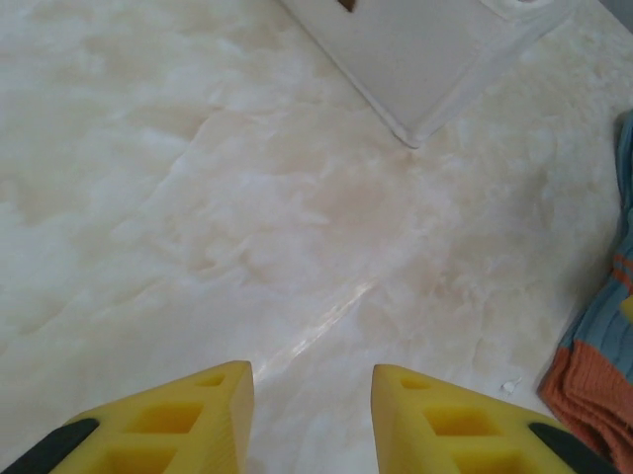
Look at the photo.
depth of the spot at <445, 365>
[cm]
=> It's about 21.6 centimetres away.
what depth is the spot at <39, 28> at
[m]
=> I'd estimate 0.218 metres.
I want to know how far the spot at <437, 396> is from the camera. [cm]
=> Approximately 7.3 centimetres.
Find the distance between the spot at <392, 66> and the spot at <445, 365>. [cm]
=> The distance is about 18.0 centimetres.
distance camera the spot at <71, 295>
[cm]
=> Somewhere near 17.4 centimetres.
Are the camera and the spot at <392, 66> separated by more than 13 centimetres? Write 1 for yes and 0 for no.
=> 1
